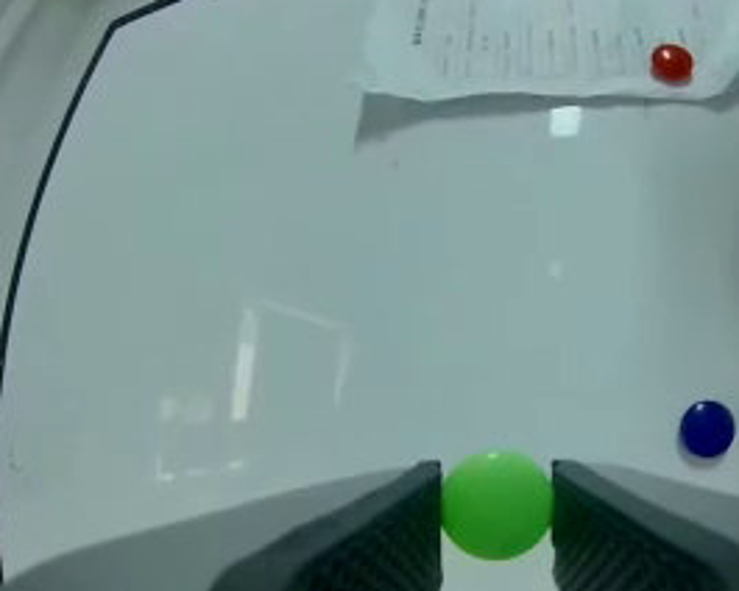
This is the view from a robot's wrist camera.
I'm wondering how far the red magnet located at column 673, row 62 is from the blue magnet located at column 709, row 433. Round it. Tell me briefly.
23 centimetres

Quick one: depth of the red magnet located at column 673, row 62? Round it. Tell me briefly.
Looks like 20 centimetres.

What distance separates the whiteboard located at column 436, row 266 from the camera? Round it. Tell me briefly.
The camera is 24 centimetres from the whiteboard located at column 436, row 266.

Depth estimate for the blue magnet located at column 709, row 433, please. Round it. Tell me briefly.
Close to 16 centimetres.

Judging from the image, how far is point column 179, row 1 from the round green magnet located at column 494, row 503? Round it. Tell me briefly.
59 centimetres

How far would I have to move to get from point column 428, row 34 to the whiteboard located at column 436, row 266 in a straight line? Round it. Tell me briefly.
It's about 18 centimetres.

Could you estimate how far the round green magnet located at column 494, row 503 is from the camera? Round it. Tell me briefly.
11 centimetres, roughly.

